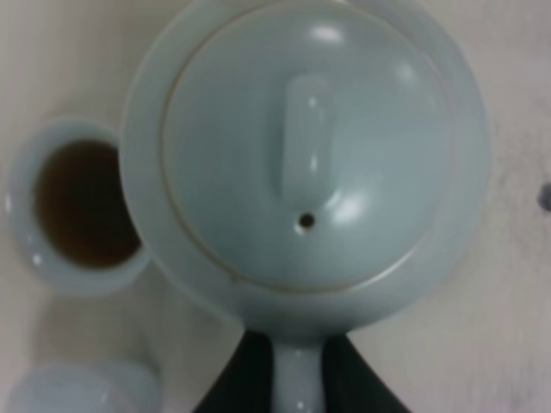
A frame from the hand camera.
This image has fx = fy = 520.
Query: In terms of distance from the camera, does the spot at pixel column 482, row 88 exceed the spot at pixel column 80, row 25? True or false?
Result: false
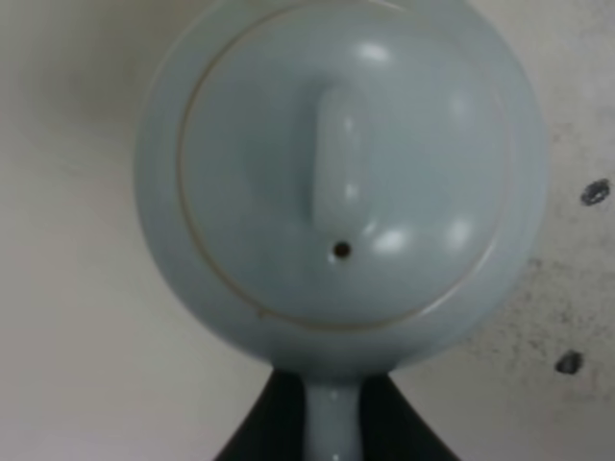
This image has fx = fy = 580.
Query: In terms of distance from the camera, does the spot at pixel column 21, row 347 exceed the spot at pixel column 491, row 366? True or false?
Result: true
